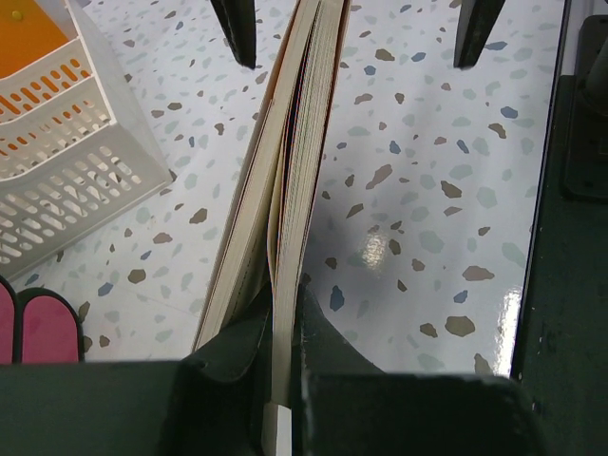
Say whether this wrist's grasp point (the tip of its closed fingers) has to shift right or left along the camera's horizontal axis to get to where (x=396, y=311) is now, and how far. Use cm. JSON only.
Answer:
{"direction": "right", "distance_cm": 7.1}

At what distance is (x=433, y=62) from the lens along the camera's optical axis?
37.3cm

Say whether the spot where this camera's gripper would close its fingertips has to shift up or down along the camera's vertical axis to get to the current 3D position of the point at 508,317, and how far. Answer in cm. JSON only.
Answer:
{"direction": "down", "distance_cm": 3.4}

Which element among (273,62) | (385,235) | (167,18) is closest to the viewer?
(385,235)

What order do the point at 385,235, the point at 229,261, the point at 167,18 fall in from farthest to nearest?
the point at 167,18 > the point at 385,235 > the point at 229,261

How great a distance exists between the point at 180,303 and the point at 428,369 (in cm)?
20.3

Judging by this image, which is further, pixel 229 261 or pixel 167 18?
pixel 167 18

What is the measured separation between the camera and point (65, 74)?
0.403 metres

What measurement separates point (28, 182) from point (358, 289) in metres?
0.288

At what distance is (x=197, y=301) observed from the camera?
309mm

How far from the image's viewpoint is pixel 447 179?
12.12 inches

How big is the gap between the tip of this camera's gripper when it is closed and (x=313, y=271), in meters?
0.150

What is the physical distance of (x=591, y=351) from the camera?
0.224 m

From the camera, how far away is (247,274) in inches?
4.06

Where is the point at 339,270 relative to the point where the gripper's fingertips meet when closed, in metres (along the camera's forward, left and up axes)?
(0.145, -0.032, -0.007)

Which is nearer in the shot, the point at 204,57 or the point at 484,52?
the point at 484,52

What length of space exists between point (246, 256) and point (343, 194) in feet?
0.768

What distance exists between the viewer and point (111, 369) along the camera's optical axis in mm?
33

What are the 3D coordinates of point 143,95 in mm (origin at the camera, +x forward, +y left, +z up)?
(463, 209, 171)

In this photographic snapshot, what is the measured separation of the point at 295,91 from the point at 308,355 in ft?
0.232

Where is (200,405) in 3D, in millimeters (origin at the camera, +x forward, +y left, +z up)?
(45, 13, -21)

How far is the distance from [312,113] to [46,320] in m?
0.293

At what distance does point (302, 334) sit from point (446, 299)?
201mm

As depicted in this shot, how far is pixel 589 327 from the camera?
0.757 ft

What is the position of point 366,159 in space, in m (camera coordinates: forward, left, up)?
(0.337, -0.051, 0.065)

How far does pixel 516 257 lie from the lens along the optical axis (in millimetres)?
265

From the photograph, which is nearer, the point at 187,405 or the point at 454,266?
the point at 187,405
